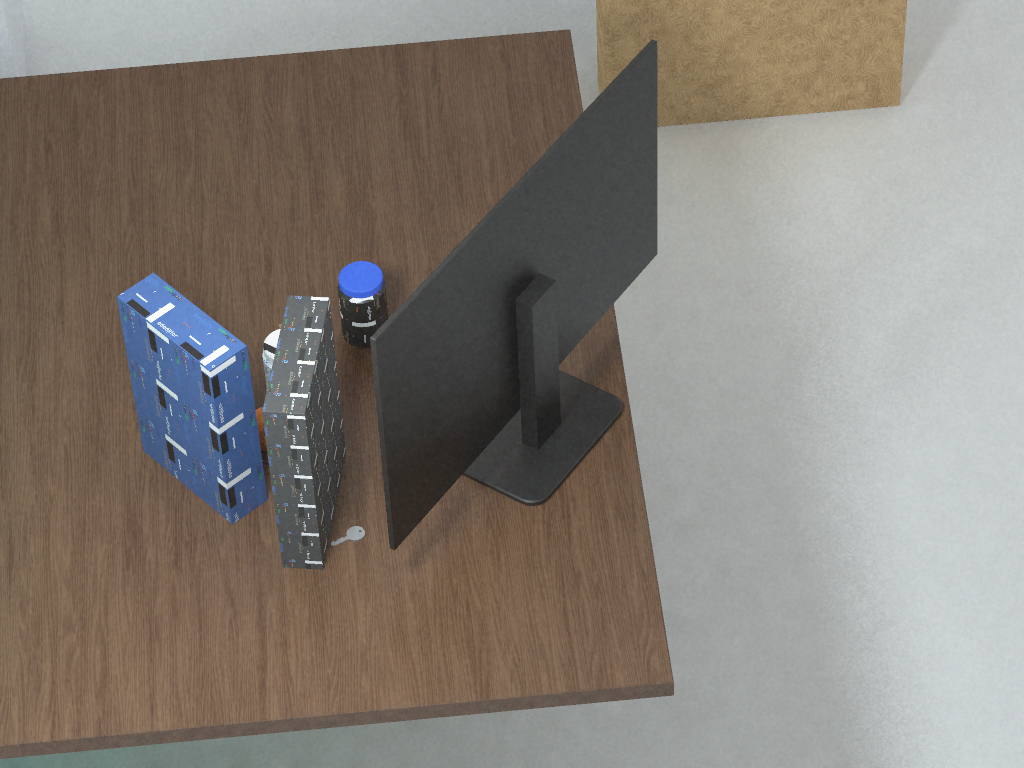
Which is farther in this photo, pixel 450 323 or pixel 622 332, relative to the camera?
pixel 622 332

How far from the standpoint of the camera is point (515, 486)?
14.096 feet

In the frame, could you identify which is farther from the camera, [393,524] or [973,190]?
[973,190]

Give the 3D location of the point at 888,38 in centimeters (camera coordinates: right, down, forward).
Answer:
(64.7, -59.4, 568.3)

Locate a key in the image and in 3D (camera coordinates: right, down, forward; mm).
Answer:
(351, 536), at (-207, 196, 4256)

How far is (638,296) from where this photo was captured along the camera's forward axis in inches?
216.91

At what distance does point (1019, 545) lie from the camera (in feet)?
16.787

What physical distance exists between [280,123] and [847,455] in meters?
1.097

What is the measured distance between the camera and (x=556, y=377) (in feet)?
14.088

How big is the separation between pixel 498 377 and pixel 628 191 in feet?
1.043

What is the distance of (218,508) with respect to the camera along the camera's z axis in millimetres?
4286

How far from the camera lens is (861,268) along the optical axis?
553.7 cm

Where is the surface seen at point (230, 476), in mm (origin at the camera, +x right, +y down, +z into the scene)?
(-359, 118, 4219)

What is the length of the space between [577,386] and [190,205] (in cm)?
66.1

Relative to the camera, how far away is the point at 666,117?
5770mm

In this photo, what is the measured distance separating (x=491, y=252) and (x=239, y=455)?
0.442 m

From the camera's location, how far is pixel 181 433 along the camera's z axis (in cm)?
424.3

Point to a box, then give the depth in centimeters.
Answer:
(193, 397), 415.0 centimeters

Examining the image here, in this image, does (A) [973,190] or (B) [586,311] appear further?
(A) [973,190]
